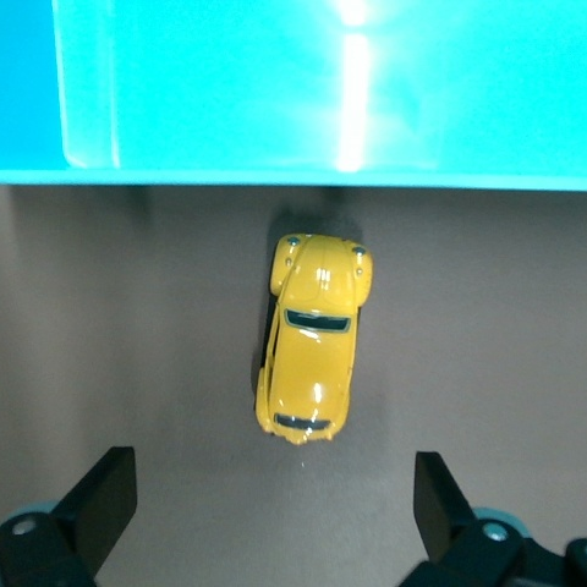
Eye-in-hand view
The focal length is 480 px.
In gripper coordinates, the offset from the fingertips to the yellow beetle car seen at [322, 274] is eighteen millimetres right, sixty-eight millimetres up and fifty-eight millimetres forward.
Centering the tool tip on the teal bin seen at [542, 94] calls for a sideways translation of one hundred twenty-six millimetres right.
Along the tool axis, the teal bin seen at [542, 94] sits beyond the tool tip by eighty-one millimetres.
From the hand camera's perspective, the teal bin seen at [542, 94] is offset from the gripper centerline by one hundred fifty-six millimetres up.
